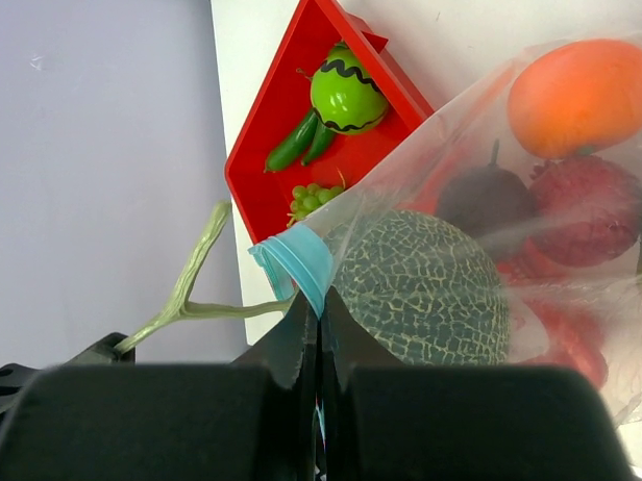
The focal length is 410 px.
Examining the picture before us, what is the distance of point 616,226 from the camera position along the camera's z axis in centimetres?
27.9

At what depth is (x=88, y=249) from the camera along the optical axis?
647 mm

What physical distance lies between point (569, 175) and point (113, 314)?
2.172ft

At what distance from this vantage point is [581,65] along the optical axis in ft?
0.948

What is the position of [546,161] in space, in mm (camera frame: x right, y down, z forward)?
(171, -60, 305)

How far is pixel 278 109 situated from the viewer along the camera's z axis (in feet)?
1.714

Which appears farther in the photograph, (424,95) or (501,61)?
(424,95)

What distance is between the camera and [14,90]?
0.596 m

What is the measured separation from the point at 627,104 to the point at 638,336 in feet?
0.522

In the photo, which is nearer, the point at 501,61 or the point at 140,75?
the point at 501,61

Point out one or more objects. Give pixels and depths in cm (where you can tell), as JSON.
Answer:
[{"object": "purple fruit", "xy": [485, 201]}, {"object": "light blue zipper", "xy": [299, 260], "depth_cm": 13.5}, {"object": "green cucumber", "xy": [294, 144], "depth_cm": 53.7}, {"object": "red fruit", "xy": [575, 227], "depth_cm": 29.1}]

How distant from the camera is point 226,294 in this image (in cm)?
79.2

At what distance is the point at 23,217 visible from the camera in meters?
0.596

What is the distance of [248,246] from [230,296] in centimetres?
13.2

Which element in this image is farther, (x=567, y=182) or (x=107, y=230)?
(x=107, y=230)

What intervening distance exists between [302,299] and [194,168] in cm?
69.5

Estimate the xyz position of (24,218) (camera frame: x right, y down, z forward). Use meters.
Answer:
(-0.436, -0.033, 0.597)

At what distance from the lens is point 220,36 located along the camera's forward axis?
2.394ft
